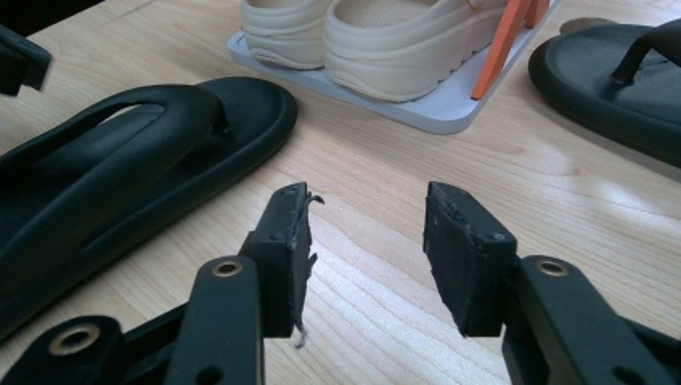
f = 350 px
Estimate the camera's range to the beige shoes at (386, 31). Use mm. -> 209
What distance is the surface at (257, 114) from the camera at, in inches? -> 9.6
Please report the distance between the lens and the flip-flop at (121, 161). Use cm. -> 17.3
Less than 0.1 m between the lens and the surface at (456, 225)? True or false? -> True.
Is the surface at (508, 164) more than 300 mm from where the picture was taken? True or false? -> False.
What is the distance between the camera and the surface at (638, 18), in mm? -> 298
